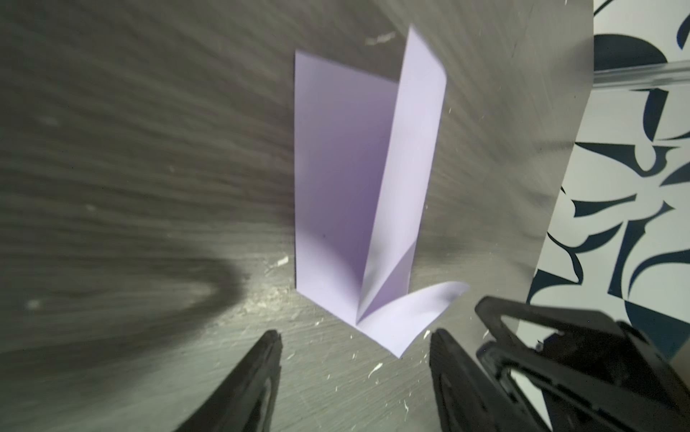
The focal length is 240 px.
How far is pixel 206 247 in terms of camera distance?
9.1 cm

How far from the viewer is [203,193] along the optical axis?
87 mm

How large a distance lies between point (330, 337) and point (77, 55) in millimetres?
153

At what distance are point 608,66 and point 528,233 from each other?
1.491 feet

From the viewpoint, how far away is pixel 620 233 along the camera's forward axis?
54.7 centimetres

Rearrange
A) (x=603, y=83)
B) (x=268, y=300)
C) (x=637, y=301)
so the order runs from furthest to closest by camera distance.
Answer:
(x=603, y=83)
(x=637, y=301)
(x=268, y=300)

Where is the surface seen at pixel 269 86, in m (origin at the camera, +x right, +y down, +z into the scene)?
(-0.032, -0.044, 0.094)

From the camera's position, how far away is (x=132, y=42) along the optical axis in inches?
2.66

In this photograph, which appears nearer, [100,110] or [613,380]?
[100,110]

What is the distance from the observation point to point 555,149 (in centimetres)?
45.7

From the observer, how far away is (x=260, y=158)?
0.321 feet

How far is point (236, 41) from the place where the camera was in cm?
8.4

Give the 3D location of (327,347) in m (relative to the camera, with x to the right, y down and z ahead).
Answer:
(-0.016, 0.081, 0.150)

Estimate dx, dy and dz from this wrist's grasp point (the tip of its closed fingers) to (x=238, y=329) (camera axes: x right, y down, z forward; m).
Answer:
(-0.050, 0.000, 0.014)

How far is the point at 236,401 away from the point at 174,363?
51 millimetres

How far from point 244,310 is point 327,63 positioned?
0.358 feet

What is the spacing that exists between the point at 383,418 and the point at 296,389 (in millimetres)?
131

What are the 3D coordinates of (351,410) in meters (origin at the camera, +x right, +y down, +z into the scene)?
(-0.001, 0.144, 0.183)

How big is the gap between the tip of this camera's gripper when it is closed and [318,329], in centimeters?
5.4

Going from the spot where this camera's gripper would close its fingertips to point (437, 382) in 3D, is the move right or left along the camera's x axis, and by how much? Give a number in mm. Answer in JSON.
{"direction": "right", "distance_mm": 31}

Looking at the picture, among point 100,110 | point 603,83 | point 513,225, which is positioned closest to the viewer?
point 100,110

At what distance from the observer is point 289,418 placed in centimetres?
14.1

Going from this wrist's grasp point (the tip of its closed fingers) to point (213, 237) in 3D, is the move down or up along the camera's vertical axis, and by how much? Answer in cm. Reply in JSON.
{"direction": "up", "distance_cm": 4.0}

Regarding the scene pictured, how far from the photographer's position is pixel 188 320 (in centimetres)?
9.3

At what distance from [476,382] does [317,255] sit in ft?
0.276

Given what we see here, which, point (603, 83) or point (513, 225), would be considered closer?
point (513, 225)
